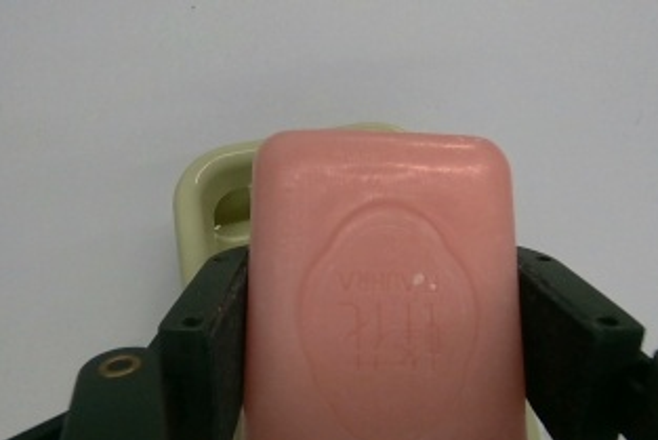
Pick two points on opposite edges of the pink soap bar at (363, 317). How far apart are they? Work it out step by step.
True size ~ 4.8 cm
Edge pixels: (249, 317), (518, 317)
Size in pixels = 518 - 249 = 269 px
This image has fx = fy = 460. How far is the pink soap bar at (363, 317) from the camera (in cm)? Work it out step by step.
Distance = focal length * true size / size in pixels = 460 * 4.8 / 269 = 8.2 cm
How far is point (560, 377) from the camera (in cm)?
7.5
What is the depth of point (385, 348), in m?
0.078
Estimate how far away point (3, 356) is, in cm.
14.9
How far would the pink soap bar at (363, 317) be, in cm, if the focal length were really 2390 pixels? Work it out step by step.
Distance = focal length * true size / size in pixels = 2390 * 4.8 / 269 = 42.6 cm
